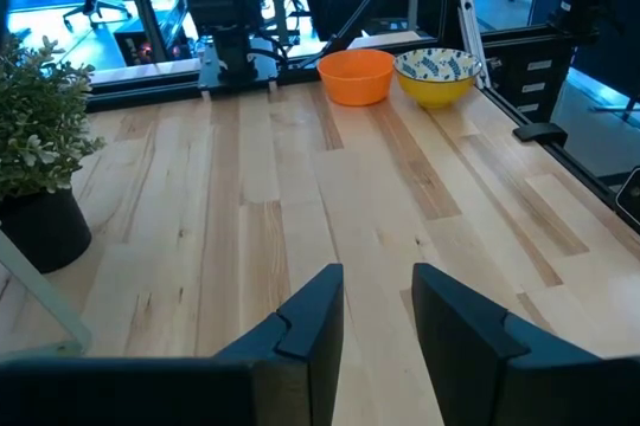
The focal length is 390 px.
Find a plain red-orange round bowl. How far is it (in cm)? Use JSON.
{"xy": [354, 81], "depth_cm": 53.7}
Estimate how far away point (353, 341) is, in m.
0.286
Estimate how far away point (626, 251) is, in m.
0.335
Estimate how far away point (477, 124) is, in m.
0.509
